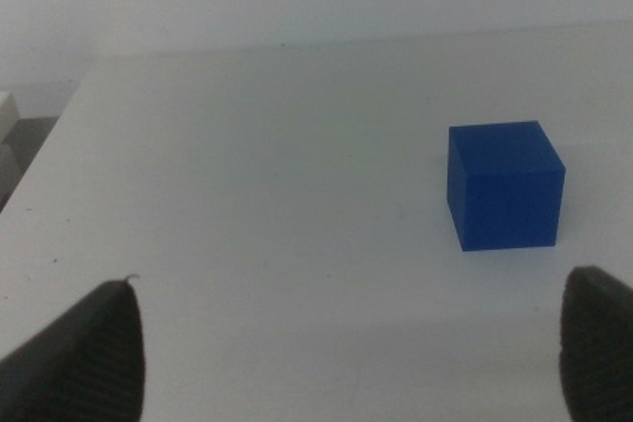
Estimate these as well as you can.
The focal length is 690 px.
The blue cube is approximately 63 millimeters in width.
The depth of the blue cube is 349 millimeters.
